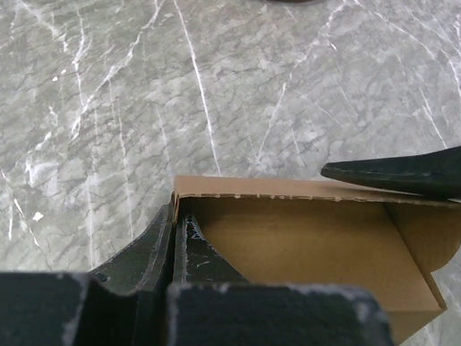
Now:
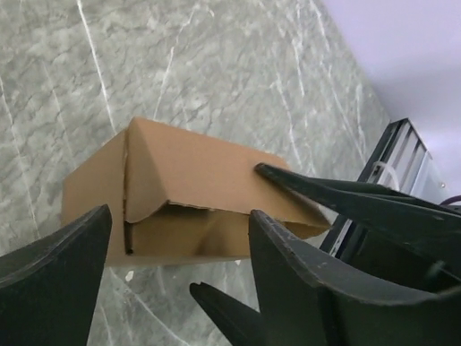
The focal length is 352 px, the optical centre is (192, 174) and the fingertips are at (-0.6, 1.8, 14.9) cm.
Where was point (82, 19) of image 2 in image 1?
[195, 68]
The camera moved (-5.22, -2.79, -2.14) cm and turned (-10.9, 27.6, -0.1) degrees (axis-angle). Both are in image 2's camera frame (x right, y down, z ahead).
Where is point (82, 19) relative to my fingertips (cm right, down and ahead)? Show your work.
Match in image 1: (195, 68)
Lens distortion: small
Without the rotation = (195, 68) rotated by (10.9, -27.6, 0.1) degrees = (3, -32)
Disparity in x = 3 - 82 = -79 px
Pixels from centre = 3 - 192 = -189 px
Depth = (focal length × move right - pixels from centre × move ahead) / disparity = (352 × (-5.22) - (-189) × (-2.14)) / (-79) = (-1837.44 - 404.46) / (-79) = -2241.9 / (-79) = 28.4 cm
Right of the camera = (x - centre x) × depth / focal length = (82 - 192) × 28.4 / 352 = -8.9 cm
Down from the camera = (y - centre y) × depth / focal length = (19 - 174) × 28.4 / 352 = -12.5 cm
Offset = (right, down, depth) - fingertips = (-8.9, -12.5, 28.4) - (-0.6, 1.8, 14.9) = (-8.3, -14.3, 13.5) cm
If I closed now, would that point be between the fingertips? no
